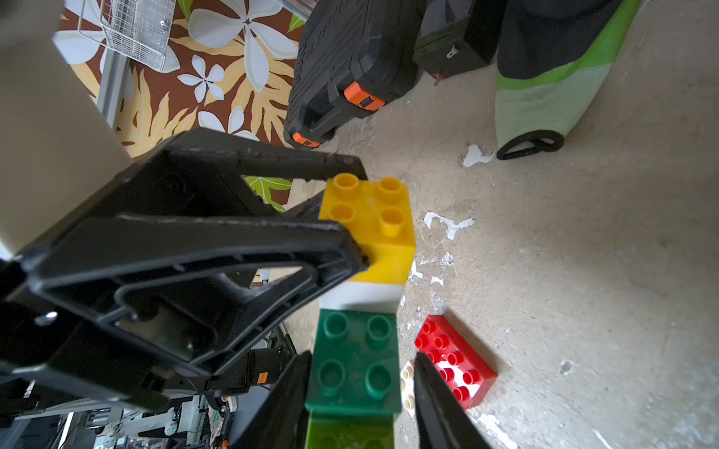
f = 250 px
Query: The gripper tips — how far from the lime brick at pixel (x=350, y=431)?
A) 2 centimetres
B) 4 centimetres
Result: A
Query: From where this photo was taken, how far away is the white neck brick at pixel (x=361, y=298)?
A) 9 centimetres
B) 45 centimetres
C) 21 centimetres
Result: A
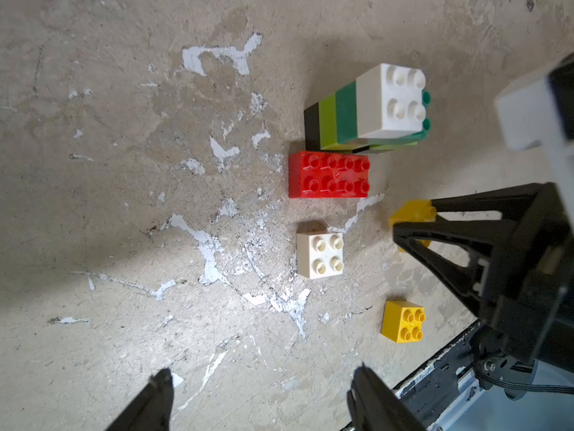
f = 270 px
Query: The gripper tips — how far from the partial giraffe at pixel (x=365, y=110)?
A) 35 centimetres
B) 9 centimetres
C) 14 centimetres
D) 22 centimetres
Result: C
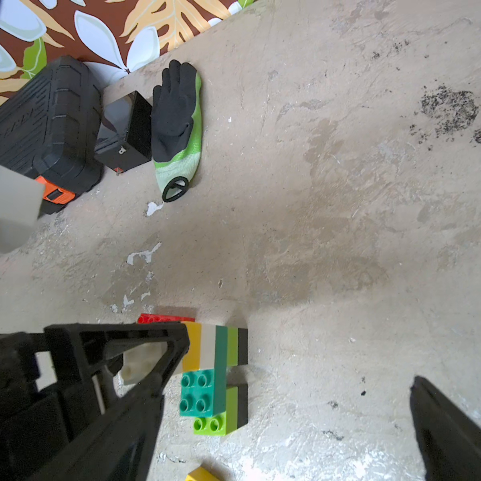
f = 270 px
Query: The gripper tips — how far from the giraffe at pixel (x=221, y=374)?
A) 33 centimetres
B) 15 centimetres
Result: B
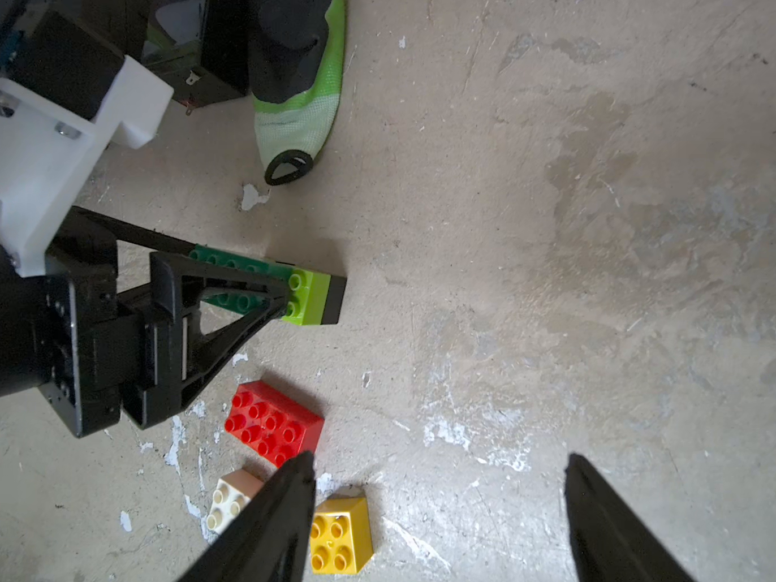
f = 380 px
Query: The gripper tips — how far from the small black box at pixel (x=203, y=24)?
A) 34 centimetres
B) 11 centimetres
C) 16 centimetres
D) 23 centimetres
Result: A
